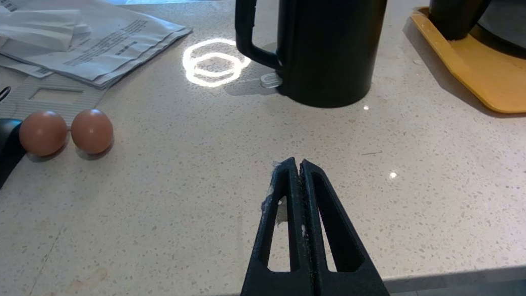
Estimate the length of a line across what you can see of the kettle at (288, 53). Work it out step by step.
Real size ≈ 16.9 cm
Opposite edges: (242, 53), (375, 53)
Apparent size = 375 - 242 = 133 px
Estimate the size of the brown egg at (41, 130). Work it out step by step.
Real size ≈ 5.0 cm
Opposite edges: (33, 113), (53, 152)
Apparent size = sqrt((53 - 33)^2 + (152 - 113)^2) = 44 px
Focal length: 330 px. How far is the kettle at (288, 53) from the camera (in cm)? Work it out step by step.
Distance from the camera = focal length * real size / apparent size = 330 * 16.9 / 133 = 41.9 cm
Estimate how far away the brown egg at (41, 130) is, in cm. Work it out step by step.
Distance from the camera = focal length * real size / apparent size = 330 * 5.0 / 44 = 37.5 cm
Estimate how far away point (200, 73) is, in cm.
50.2
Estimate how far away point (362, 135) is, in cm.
41.1
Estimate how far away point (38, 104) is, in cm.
45.2
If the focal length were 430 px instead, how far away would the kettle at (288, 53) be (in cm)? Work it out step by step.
Distance from the camera = focal length * real size / apparent size = 430 * 16.9 / 133 = 54.6 cm
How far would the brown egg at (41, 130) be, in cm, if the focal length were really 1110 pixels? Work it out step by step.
Distance from the camera = focal length * real size / apparent size = 1110 * 5.0 / 44 = 126.1 cm
